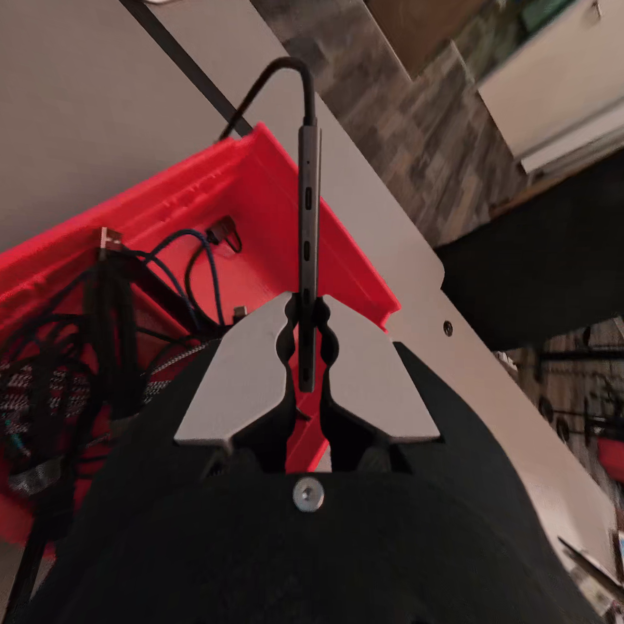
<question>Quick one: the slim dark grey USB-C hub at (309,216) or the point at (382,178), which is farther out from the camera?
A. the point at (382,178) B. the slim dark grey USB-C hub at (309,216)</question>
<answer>A</answer>
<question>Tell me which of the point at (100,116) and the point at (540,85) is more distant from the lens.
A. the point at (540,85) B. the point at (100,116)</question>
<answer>A</answer>
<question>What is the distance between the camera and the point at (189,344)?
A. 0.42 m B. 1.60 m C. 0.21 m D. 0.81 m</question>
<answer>C</answer>
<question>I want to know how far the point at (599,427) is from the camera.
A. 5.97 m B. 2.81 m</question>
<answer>B</answer>
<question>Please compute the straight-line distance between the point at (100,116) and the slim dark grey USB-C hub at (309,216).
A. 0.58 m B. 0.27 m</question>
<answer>B</answer>
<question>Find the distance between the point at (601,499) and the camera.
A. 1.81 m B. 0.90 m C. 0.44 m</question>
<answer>B</answer>
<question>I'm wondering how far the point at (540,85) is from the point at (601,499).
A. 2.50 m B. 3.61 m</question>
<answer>B</answer>
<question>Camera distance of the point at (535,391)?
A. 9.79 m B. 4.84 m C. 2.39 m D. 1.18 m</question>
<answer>C</answer>
